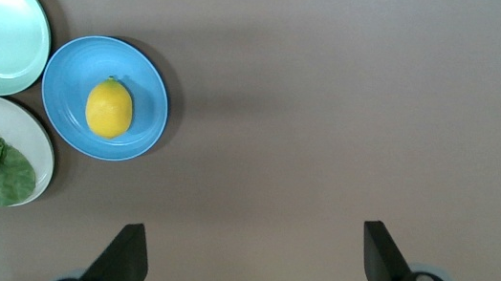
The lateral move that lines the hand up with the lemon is twenty-three centimetres left.
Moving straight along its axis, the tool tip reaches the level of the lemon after thirty-six centimetres.
